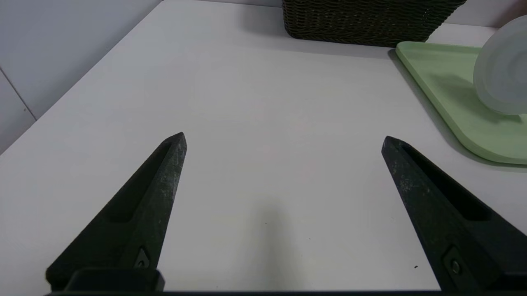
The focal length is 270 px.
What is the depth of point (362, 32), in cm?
42.3
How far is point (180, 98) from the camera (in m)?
0.30
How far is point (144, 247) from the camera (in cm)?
7.7
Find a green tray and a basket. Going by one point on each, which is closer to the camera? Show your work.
Green tray: pixel (489, 132), depth ≈ 28.7 cm
Basket: pixel (379, 23), depth ≈ 40.7 cm
Depths: 28.7 < 40.7
Closer: green tray
